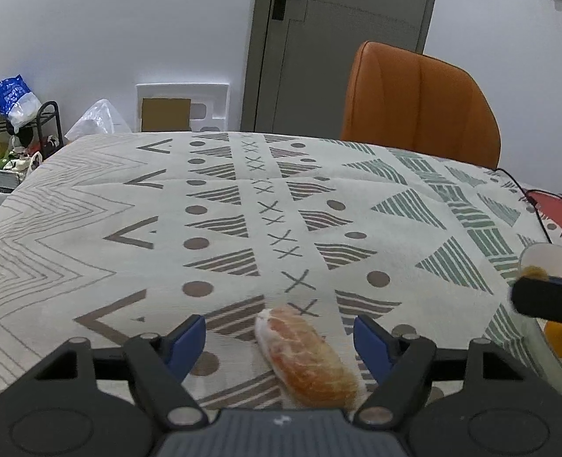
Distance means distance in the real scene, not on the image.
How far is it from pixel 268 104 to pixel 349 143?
1.24 meters

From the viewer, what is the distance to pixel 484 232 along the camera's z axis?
307 mm

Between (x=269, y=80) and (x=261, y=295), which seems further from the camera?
(x=269, y=80)

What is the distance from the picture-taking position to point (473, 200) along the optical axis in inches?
14.48

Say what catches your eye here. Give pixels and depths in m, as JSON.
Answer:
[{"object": "orange chair", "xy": [419, 100], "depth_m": 0.698}, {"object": "bowl", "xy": [544, 253], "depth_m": 0.234}, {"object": "peeled pinkish-orange citrus segment", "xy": [305, 356], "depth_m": 0.153}]

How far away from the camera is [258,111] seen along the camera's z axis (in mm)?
1580

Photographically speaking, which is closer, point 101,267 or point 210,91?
point 101,267

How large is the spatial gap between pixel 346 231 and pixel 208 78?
4.744ft

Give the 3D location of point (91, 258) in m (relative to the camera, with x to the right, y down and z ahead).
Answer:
(-0.135, 0.020, 0.204)

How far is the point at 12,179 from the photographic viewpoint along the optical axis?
1.10m

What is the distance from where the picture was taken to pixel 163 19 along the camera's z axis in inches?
48.32

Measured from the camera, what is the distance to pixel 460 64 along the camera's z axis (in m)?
1.19

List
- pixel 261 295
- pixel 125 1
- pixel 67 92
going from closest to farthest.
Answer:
pixel 261 295
pixel 125 1
pixel 67 92

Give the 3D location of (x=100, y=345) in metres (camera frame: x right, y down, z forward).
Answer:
(-0.099, 0.063, 0.151)

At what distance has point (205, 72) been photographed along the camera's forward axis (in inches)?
56.12

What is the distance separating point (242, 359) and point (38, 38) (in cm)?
186.0

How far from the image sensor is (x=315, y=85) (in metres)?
1.53

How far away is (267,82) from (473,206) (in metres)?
1.38
